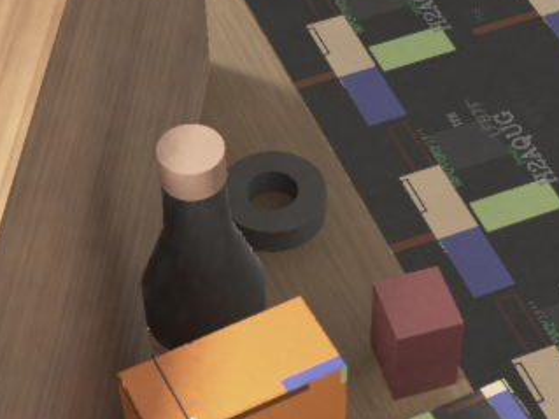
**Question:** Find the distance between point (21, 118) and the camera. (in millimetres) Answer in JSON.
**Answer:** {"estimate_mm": 568}

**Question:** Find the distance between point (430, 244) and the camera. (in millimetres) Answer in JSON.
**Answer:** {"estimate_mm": 2079}

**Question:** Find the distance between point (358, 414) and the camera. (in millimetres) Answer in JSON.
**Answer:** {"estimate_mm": 843}

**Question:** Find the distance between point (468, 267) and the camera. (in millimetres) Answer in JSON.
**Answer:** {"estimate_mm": 2052}

